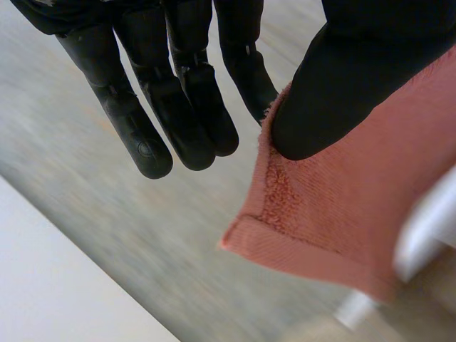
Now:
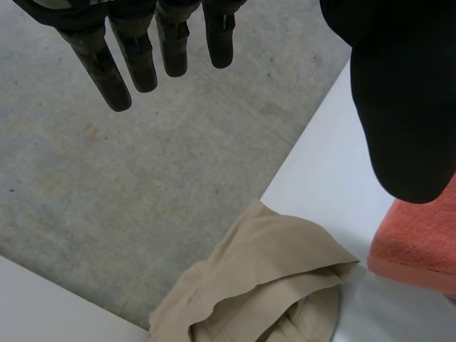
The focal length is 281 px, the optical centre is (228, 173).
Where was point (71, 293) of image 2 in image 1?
[160, 323]
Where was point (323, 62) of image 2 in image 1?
out of view
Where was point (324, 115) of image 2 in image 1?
out of view
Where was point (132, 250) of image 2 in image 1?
[230, 285]
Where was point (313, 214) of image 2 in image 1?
out of view
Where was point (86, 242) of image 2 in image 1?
[182, 267]
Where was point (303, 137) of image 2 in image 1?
out of view
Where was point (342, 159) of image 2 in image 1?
out of view
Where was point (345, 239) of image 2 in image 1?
out of view
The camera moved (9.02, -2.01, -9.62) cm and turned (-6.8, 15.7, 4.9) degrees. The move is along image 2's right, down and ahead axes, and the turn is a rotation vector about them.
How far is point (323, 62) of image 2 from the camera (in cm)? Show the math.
Match in image 1: out of view, so can't triangulate
Depth ≈ 71.5 cm
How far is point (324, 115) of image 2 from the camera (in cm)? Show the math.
Match in image 1: out of view, so can't triangulate
Depth ≈ 64.3 cm
